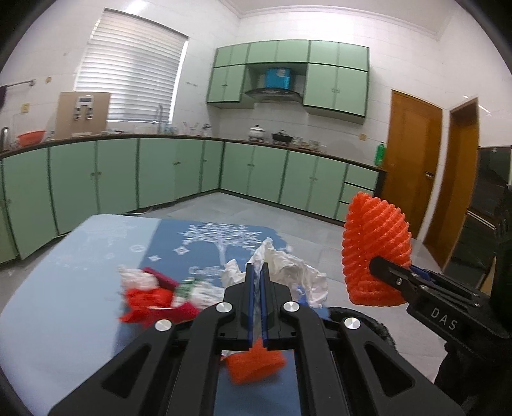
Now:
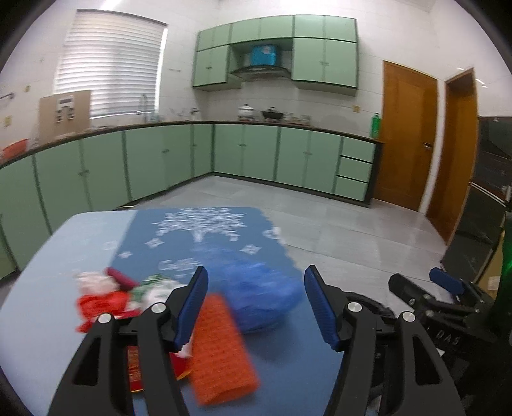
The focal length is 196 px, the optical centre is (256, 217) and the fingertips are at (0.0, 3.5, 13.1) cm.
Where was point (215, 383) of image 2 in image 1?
[250, 363]
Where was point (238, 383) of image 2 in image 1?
[269, 362]
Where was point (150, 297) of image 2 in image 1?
[194, 293]
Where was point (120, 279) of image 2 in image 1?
[161, 278]
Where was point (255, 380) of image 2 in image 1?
[283, 360]
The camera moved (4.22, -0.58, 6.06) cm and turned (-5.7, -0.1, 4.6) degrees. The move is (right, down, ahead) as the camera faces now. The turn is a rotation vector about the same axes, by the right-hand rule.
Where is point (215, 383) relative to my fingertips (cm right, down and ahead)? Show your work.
In image 1: (250, 363)
Lens distortion: too large to triangulate
Depth by eye ≈ 12.2 cm
Right of the camera ≈ -3.5 cm
Down from the camera ≈ 14.4 cm
From the fingertips = (right, down, depth) - fingertips = (-3.5, 14.4, 12.2) - (0.0, 3.5, 13.1) = (-3.5, 10.9, -0.9) cm
Between the fingers? no
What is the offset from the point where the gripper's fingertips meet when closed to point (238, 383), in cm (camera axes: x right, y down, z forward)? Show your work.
In image 1: (269, 362)
Lens distortion: too large to triangulate
Depth by eye ≈ 12.3 cm
Right of the camera ≈ -1.5 cm
Down from the camera ≈ 14.3 cm
From the fingertips = (right, down, depth) - fingertips = (-1.5, 14.3, 12.3) - (0.0, 3.5, 13.1) = (-1.5, 10.8, -0.8) cm
Between the fingers? no
